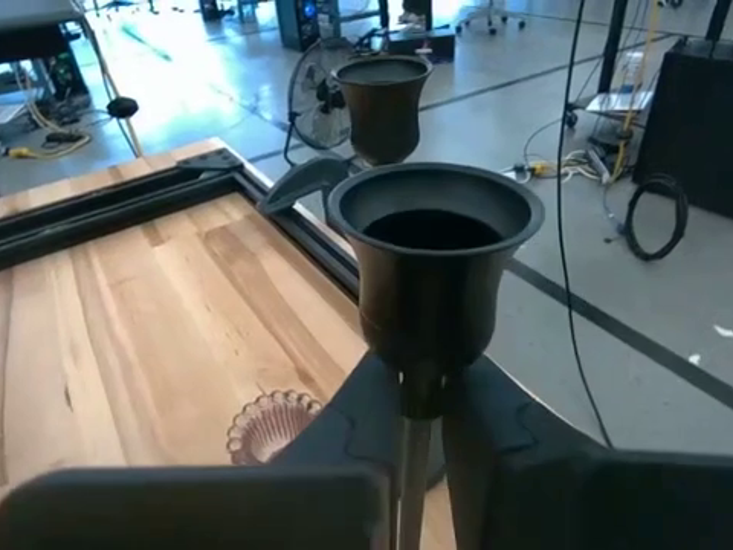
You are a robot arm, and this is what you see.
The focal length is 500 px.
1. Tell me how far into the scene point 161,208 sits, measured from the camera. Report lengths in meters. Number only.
0.514
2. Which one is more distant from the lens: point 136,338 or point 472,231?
point 136,338
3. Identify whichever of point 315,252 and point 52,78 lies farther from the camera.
point 52,78
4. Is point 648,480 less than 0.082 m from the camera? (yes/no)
yes
